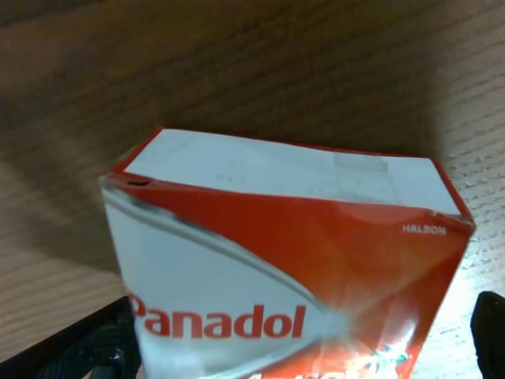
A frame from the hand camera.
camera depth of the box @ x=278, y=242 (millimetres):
63
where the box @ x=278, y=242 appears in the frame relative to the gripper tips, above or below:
above
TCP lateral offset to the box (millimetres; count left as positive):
+3
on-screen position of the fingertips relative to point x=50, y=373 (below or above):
above
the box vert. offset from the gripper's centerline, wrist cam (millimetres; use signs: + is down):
-36
